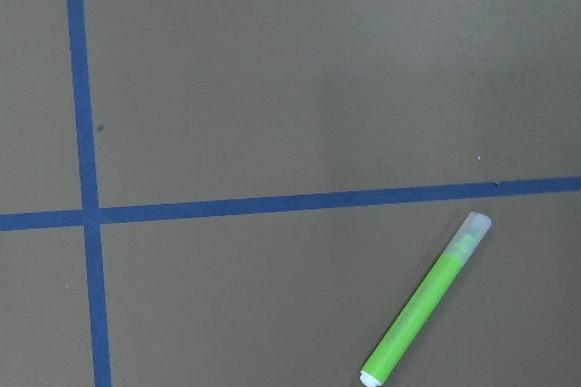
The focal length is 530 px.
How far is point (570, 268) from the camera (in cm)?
35.7
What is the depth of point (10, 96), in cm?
32.3
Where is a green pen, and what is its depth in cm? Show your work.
Position in the image: (445, 269)
Edges: (365, 386), (483, 213)
Span in pixels = √((483 − 365)² + (386 − 213)²) = 209 px
Real span ≈ 13.5 cm
Distance from the camera = focal length × real span ÷ span in pixels = 530 × 13.5 ÷ 209 = 34.2 cm
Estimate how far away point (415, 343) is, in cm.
34.5
